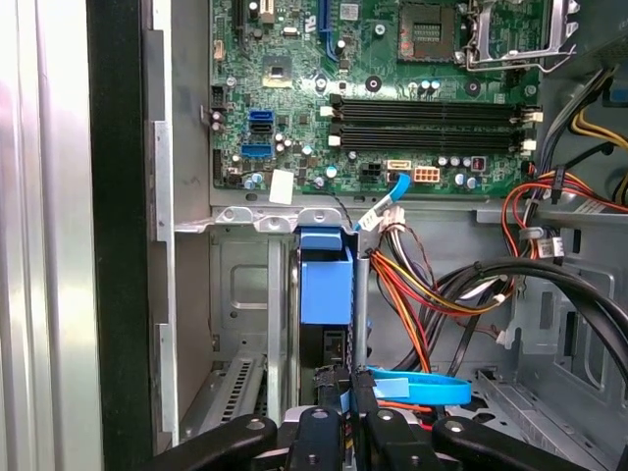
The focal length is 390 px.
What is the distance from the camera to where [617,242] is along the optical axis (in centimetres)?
21.6

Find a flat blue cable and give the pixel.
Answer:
[417, 385]

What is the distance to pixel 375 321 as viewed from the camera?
31.9 cm

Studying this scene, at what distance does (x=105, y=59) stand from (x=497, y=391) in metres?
0.315

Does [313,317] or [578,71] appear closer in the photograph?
[313,317]

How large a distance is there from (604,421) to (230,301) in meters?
0.262

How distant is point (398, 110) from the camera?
287 millimetres

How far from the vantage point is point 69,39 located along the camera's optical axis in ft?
0.978

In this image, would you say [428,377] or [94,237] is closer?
[94,237]

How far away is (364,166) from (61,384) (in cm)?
30.9

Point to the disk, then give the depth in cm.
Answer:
[327,283], 16.0 cm

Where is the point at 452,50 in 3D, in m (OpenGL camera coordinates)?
(0.104, 0.142, -0.287)

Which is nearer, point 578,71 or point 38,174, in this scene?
point 578,71

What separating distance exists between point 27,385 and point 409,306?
1.056 feet

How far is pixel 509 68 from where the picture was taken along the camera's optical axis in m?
0.281

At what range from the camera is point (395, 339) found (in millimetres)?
320

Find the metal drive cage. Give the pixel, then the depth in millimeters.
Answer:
(246, 294), 317 millimeters

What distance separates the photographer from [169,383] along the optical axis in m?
0.152

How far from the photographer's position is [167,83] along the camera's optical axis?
0.467 feet

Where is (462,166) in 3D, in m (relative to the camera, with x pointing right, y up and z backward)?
(0.113, 0.056, -0.294)
